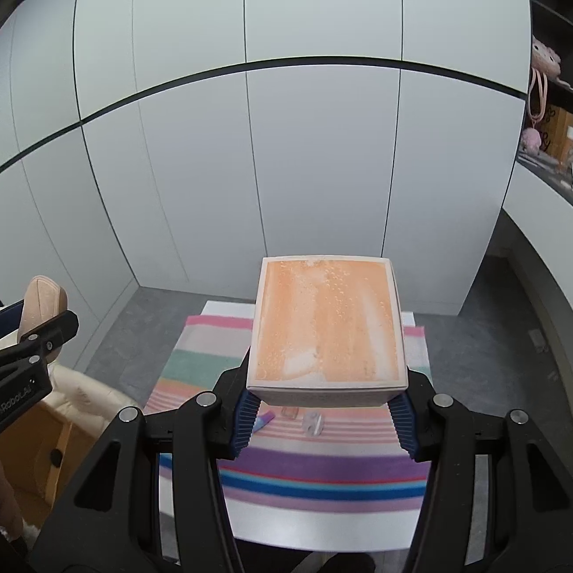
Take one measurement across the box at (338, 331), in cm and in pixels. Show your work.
Real span ≈ 5.0 cm
Opposite edges: (252, 331), (402, 331)
Span in the image = 402 - 252 = 150 px
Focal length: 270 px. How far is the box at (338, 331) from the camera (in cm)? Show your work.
Distance from the camera = focal length × real span / span in the image = 270 × 5.0 / 150 = 9.0 cm
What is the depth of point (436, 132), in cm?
70.6
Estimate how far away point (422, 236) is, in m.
0.96
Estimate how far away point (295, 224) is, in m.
1.01
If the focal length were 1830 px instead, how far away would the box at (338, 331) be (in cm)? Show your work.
Distance from the camera = focal length × real span / span in the image = 1830 × 5.0 / 150 = 61.0 cm
